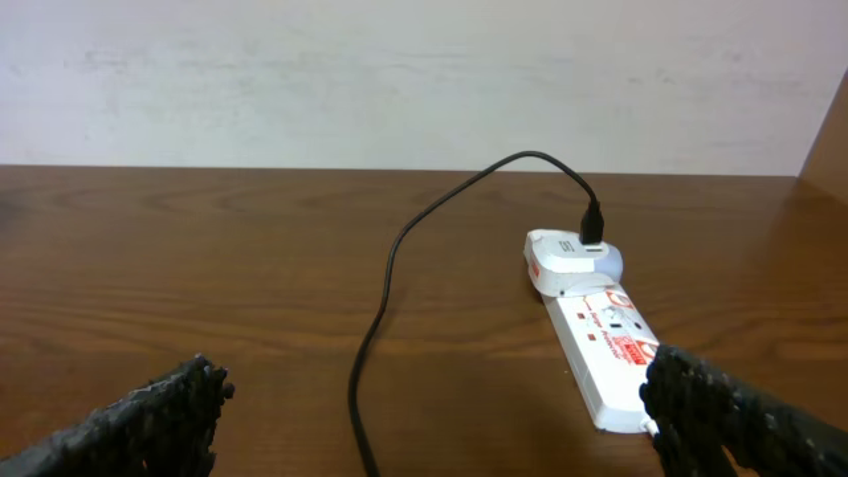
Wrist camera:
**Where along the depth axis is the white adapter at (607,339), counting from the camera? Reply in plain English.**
The white adapter at (607,339) has a depth from the camera of 296 millimeters.

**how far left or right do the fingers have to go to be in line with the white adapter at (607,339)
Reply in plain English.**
The lateral shift required before the jaws line up with the white adapter at (607,339) is 128 millimeters right.

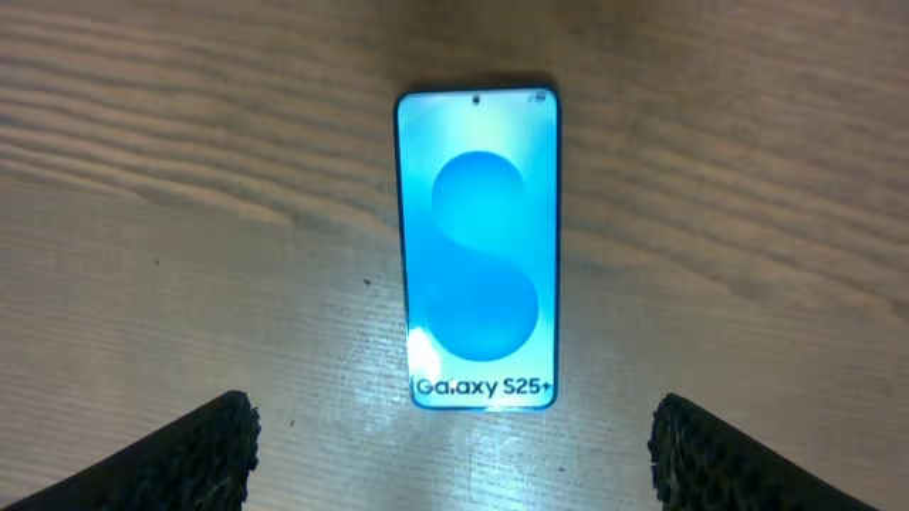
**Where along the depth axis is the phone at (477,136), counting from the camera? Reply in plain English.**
The phone at (477,136) has a depth from the camera of 207 millimeters.

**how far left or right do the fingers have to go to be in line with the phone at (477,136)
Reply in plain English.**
The lateral shift required before the jaws line up with the phone at (477,136) is 10 millimeters right.

